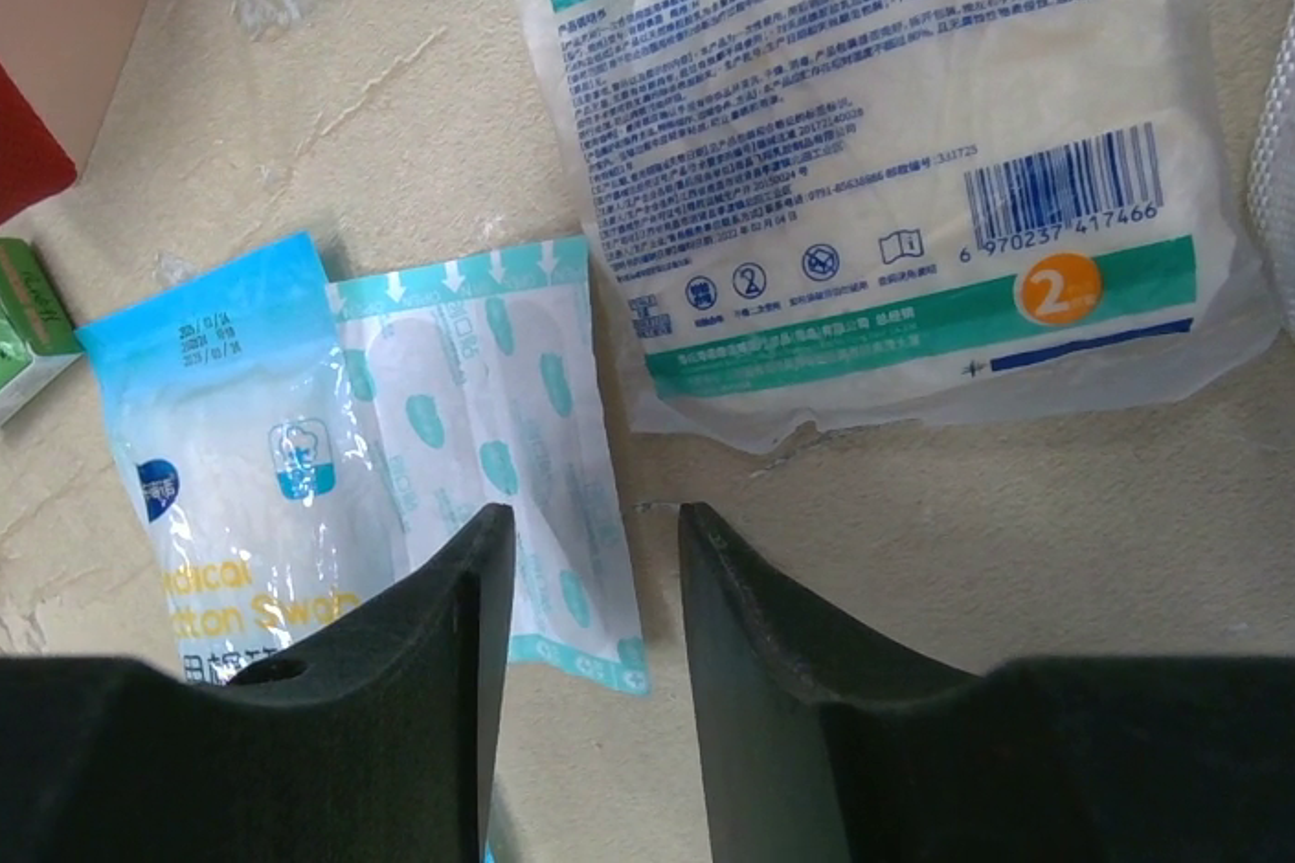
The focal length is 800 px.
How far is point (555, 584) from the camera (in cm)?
16.4
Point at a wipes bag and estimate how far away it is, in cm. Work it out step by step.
Position in the image: (900, 179)
Opposite edges: (584, 223), (1219, 146)
Size in pixels = sqrt((1219 - 584)^2 + (223 - 146)^2) = 640 px
Actual size: about 8.9 cm
Depth = focal length * actual size / size in pixels = 800 * 8.9 / 640 = 11.1 cm
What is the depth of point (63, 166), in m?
0.100
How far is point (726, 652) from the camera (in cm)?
9.2
